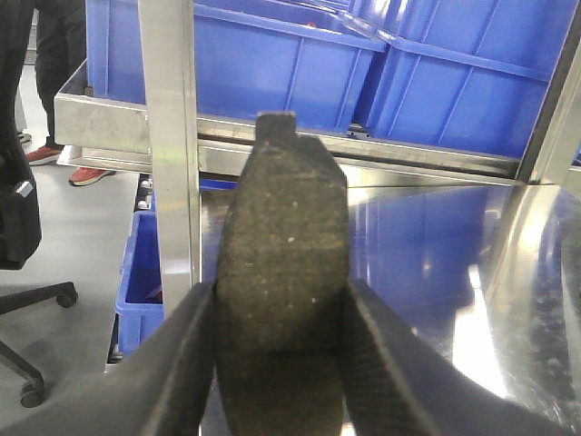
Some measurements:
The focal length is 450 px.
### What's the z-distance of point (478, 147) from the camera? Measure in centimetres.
About 84.5 cm.

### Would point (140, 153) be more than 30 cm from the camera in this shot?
Yes.

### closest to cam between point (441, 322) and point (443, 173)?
Point (441, 322).

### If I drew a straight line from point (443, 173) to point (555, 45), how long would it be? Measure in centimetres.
About 28.8 cm.

